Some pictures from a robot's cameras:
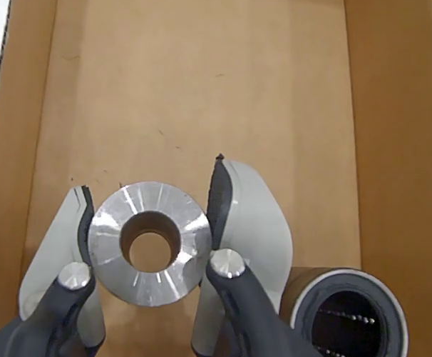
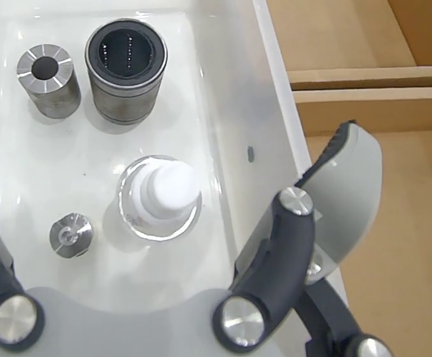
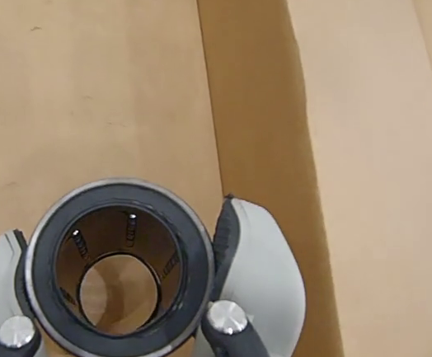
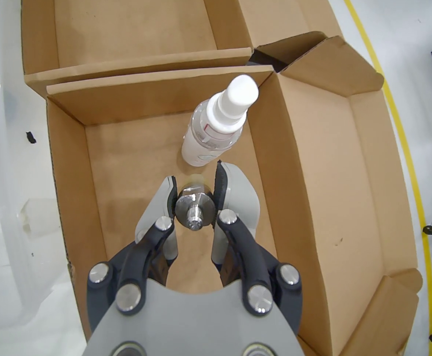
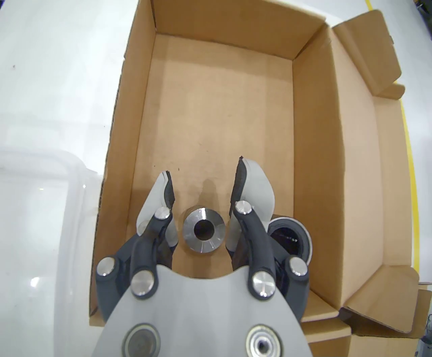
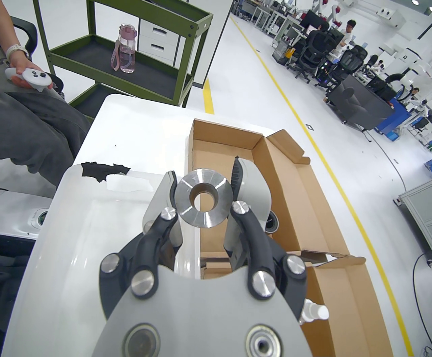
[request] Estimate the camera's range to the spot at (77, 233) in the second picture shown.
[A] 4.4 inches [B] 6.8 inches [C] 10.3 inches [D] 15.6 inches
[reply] B
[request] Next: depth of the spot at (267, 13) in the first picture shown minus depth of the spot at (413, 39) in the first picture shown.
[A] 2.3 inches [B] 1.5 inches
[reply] B
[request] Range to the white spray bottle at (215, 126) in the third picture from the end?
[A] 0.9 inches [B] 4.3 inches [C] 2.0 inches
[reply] B
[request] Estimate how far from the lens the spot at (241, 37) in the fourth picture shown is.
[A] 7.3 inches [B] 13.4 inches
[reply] A
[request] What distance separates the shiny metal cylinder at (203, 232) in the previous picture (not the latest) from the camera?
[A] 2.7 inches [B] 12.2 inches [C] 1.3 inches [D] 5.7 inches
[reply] D
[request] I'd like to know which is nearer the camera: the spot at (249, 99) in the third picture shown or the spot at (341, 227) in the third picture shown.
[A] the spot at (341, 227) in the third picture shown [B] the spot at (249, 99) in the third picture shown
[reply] A
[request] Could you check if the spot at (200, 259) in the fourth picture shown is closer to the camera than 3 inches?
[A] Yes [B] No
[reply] B
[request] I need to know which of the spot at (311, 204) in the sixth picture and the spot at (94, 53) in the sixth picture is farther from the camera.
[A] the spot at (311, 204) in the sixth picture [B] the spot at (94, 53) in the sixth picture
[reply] B
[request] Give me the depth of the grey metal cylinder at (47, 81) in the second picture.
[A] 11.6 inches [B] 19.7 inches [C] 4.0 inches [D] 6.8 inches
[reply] D
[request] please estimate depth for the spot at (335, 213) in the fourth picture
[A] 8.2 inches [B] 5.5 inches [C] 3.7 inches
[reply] A
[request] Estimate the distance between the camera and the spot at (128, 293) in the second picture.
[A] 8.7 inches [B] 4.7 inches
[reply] A
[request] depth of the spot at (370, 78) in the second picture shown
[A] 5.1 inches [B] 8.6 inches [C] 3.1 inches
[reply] B
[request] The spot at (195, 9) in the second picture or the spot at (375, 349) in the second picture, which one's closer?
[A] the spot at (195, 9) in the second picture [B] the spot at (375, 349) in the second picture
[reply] B
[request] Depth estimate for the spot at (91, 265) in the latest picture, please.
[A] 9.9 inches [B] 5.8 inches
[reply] A
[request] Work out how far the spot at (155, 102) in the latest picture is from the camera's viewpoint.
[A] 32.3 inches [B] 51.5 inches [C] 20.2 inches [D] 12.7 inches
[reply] C
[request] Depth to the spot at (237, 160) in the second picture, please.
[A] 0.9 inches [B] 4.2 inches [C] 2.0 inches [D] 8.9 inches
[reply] D
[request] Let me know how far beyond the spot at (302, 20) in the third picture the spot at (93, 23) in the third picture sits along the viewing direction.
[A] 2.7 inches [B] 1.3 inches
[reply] B
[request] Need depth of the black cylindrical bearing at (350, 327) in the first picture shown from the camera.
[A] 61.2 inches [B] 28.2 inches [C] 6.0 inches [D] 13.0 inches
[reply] C
